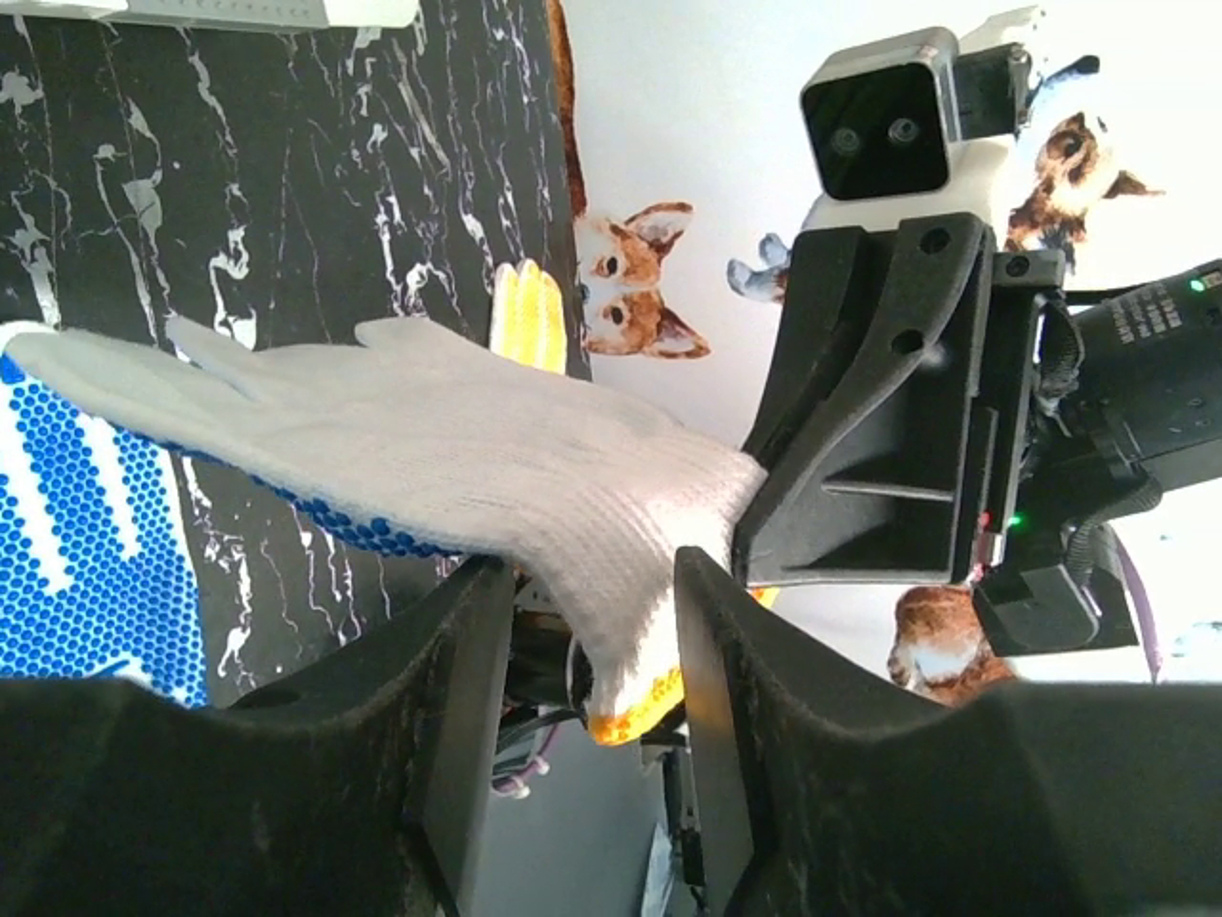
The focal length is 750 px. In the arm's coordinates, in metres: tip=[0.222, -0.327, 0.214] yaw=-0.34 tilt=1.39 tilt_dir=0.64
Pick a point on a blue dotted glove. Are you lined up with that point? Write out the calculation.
Blue dotted glove: pixel (100, 597)
Going straight down, the gripper lands at: (592, 559)
Offset right in the picture ≈ 0.043 m (measured in the arm's xy plane; from this camera angle, the point appears left of the landing spot)
Offset up in the picture ≈ -0.018 m
Picture right, in the arm's axes = (cos(yaw), sin(yaw)) = (cos(-0.34), sin(-0.34)) = (0.943, -0.333)
Picture up, in the arm's axes = (-sin(yaw), cos(yaw)) = (0.333, 0.943)
Move = offset right × picture right + offset up × picture up = 0.043 × (0.943, -0.333) + (-0.018) × (0.333, 0.943) = (0.035, -0.031) m
New position = tip + move = (0.222, -0.327) + (0.035, -0.031) = (0.257, -0.358) m
Distance to move = √(0.035² + (-0.031)²) = 0.047 m
Lined up (within 0.02 m)? 0.047 ≥ 0.02, so no
